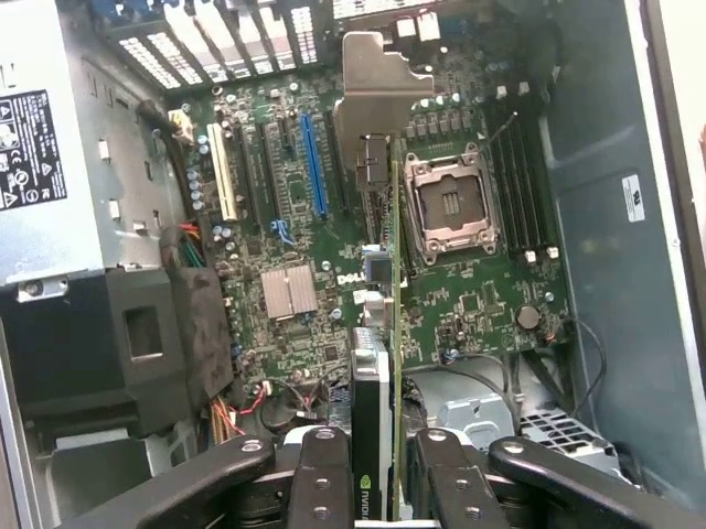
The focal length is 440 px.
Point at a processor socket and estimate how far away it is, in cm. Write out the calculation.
Location: (452, 209)
Edge pixels: (443, 158), (458, 249)
Size in the image = √((458 − 443)² + (249 − 158)²) = 92 px
Actual size ≈ 8.3 cm
Depth = focal length × actual size / size in the image = 440 × 8.3 / 92 = 39.7 cm
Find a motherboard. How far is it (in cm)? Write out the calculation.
Location: (290, 226)
Edge pixels: (205, 247), (546, 186)
Size in the image = √((546 − 205)² + (247 − 186)²) = 346 px
Actual size ≈ 30.8 cm
Depth = focal length × actual size / size in the image = 440 × 30.8 / 346 = 39.2 cm
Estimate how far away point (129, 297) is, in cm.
25.4
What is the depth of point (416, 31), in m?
0.365
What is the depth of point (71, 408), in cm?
25.1
